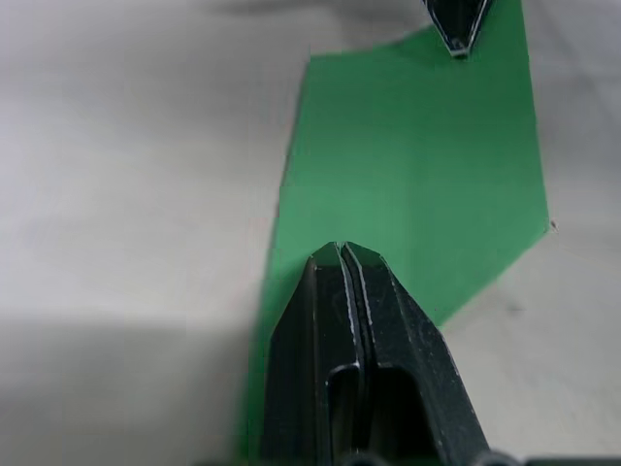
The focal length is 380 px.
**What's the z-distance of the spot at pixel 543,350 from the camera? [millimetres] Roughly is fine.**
~94 millimetres.

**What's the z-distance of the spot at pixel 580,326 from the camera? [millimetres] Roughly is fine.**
~96 millimetres.

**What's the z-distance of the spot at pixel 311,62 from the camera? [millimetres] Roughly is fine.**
~141 millimetres.

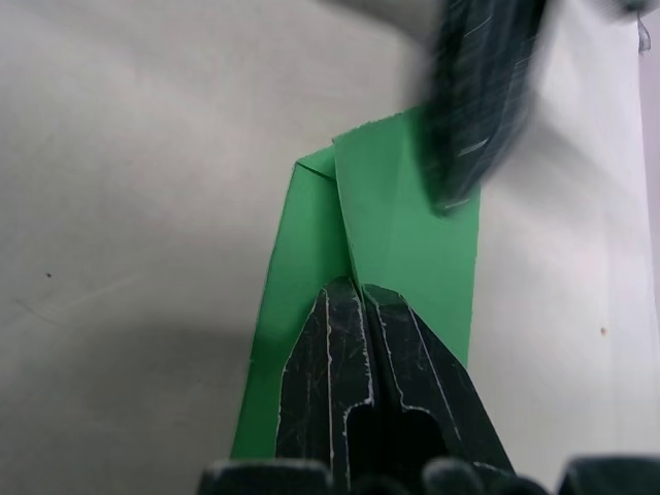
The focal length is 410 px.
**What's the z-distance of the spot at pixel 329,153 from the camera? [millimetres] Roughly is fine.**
~114 millimetres.

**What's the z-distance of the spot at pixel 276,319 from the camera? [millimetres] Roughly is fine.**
~97 millimetres.

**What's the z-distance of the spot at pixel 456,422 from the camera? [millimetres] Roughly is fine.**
~57 millimetres.

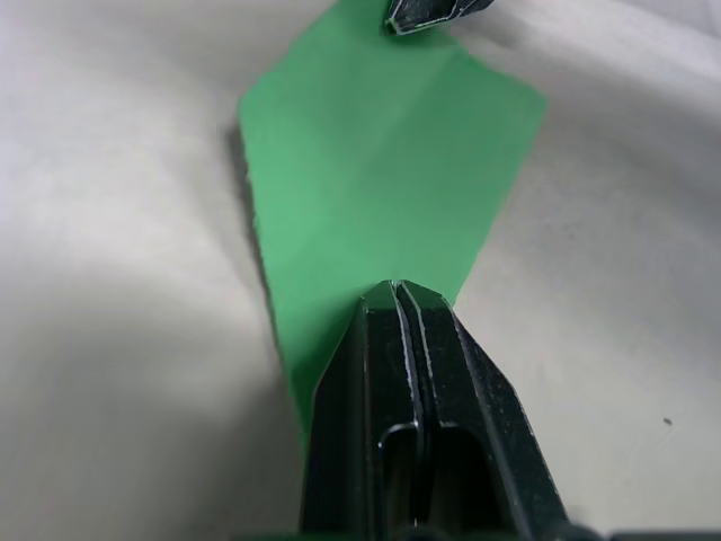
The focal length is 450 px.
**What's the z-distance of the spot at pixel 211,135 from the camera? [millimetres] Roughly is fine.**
~113 millimetres.

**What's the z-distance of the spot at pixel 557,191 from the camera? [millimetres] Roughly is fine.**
~134 millimetres.

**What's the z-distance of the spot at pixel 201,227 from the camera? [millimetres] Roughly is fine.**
~101 millimetres.

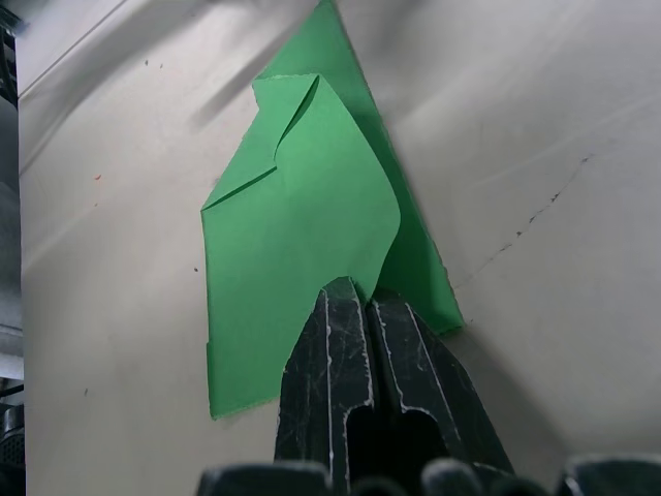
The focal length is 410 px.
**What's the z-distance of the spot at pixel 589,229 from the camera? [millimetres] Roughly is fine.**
~78 millimetres.

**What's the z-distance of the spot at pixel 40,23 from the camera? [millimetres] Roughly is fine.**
~294 millimetres.

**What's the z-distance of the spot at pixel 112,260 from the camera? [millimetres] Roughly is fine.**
~151 millimetres.

